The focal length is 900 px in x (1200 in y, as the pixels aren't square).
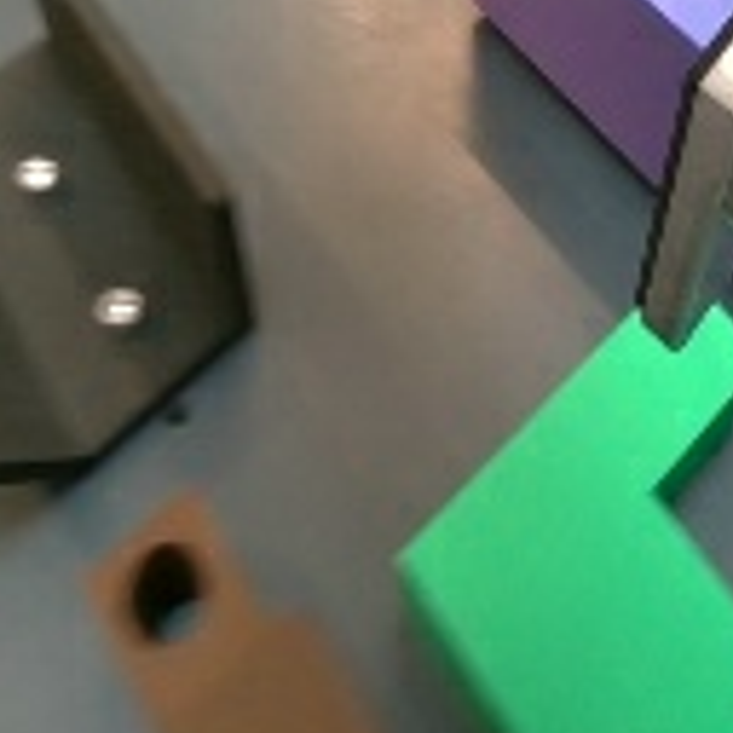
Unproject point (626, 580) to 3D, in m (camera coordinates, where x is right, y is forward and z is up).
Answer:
(0.061, 0.210, -0.037)

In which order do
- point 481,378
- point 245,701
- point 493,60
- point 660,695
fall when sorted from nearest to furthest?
point 245,701
point 660,695
point 481,378
point 493,60

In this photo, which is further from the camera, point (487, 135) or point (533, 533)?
point (487, 135)

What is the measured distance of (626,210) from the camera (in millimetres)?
287

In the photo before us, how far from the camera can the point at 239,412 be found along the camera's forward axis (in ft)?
0.871

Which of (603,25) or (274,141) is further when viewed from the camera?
(274,141)

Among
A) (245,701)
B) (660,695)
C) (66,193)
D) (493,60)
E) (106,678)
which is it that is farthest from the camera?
(493,60)

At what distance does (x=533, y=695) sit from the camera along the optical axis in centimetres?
20.1

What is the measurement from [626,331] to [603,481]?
1.33 inches

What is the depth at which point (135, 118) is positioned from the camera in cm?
25.7

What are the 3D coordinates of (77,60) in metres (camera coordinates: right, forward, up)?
(-0.093, 0.291, 0.074)

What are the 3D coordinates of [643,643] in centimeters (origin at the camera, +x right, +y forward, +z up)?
(6.3, 20.4, -4.7)

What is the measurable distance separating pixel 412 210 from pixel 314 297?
39mm

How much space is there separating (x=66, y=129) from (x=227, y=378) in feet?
0.297

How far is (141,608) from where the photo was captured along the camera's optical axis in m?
0.226

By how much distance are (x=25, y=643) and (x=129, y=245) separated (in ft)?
0.301

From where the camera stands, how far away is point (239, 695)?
0.133 m

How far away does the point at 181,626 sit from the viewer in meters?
0.245

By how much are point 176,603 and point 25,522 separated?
0.047m

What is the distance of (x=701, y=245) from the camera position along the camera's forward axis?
0.121m

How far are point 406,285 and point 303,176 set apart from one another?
4.8 centimetres

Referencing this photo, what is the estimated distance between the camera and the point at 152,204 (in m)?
0.287

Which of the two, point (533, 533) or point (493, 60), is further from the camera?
point (493, 60)
